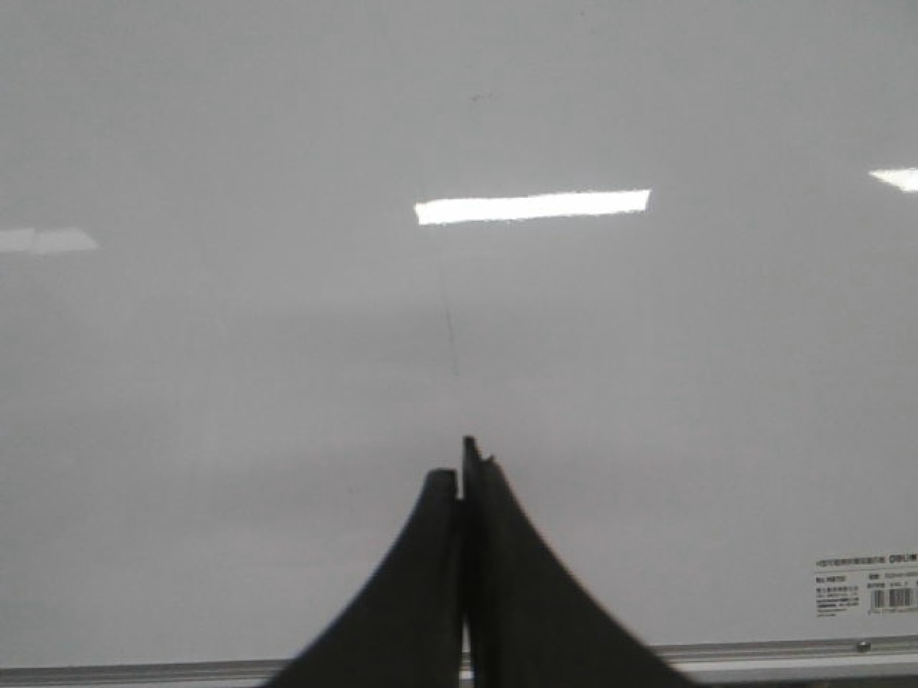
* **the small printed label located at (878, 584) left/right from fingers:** 184mm right
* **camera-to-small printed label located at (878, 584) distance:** 316mm
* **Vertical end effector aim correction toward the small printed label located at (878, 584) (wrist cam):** Down
